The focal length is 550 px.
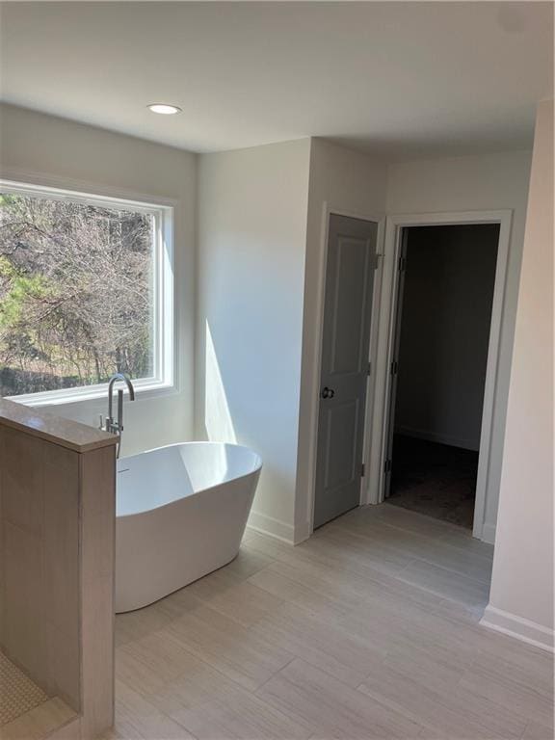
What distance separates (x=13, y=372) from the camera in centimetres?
312

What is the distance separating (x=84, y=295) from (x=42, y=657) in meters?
2.08

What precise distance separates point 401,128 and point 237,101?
2.99ft

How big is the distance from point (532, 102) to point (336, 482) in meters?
2.54

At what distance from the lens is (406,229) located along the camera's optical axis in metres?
3.96

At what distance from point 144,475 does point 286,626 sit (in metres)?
1.31

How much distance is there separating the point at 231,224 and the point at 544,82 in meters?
2.02

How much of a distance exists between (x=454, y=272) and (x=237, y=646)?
433 centimetres

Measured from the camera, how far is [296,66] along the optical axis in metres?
2.09

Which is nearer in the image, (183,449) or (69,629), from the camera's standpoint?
(69,629)

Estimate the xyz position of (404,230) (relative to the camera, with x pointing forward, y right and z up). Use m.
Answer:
(3.94, 0.90, 0.99)

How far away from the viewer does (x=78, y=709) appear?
193cm

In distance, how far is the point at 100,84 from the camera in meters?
2.38

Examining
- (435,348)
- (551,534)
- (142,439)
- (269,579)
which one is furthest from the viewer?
(435,348)

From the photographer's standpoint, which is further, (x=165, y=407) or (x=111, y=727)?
(x=165, y=407)

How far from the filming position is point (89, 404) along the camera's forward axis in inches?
133

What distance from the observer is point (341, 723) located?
82.7 inches

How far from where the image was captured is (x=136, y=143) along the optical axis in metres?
3.42

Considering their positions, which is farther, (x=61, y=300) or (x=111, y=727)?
(x=61, y=300)

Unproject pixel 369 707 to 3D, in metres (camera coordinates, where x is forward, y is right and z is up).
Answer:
(2.18, 0.36, -1.33)

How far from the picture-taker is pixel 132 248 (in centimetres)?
367

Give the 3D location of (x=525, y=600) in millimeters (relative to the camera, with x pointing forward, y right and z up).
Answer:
(2645, 1186, -1103)

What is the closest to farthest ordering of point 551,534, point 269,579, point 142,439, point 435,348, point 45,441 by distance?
point 45,441 < point 551,534 < point 269,579 < point 142,439 < point 435,348
